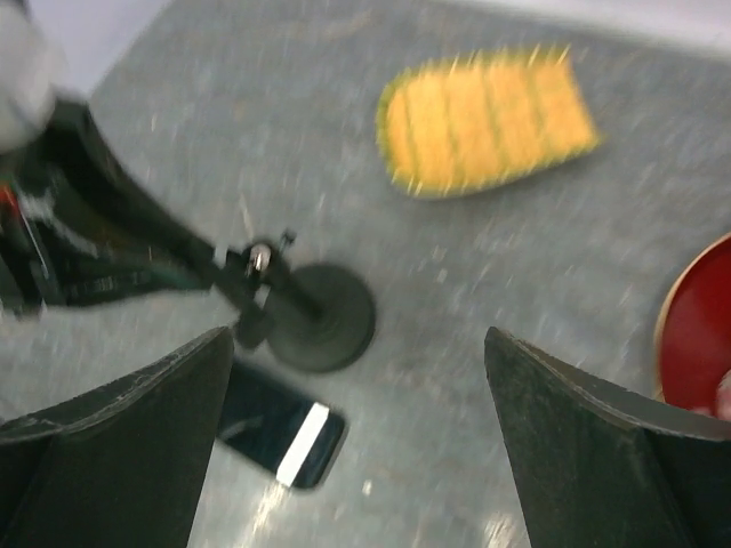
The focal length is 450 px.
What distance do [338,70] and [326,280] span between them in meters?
0.294

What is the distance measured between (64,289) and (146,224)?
0.174 feet

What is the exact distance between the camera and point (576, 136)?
432mm

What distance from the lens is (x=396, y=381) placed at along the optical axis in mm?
409

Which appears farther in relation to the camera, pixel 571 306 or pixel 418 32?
pixel 418 32

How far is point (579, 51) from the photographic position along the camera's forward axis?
0.501m

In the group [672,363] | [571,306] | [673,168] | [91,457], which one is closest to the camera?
[91,457]

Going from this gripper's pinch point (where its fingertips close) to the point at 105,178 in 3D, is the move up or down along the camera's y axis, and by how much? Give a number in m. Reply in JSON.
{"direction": "up", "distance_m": 0.069}

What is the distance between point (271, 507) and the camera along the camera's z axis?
391mm

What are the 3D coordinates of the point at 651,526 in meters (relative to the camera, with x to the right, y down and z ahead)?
(0.044, 0.038, 0.067)

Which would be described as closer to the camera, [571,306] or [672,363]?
[672,363]

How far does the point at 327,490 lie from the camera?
0.387m

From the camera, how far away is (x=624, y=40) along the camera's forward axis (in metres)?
0.494

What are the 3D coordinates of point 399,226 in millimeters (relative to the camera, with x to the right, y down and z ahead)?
(37, -51, 467)

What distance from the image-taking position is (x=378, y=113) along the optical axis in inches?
19.15

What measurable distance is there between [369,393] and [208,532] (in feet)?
0.620

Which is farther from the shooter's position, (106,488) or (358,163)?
(358,163)

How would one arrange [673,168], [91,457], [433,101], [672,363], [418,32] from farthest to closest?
[418,32]
[433,101]
[673,168]
[672,363]
[91,457]

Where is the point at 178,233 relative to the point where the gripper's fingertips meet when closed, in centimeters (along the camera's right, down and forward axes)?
(-10.9, -4.6, 11.9)

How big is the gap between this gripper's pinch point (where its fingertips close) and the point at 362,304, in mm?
281

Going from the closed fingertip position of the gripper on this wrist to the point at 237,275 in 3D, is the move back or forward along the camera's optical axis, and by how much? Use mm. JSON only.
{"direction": "forward", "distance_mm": 113}

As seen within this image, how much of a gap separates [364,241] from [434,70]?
0.687 ft

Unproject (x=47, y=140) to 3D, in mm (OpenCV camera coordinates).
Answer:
(-141, -60, 198)

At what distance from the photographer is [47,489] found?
0.063m

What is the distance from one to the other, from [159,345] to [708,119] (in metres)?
0.607

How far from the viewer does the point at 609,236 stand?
41.6 cm

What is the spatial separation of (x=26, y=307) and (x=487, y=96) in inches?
17.91
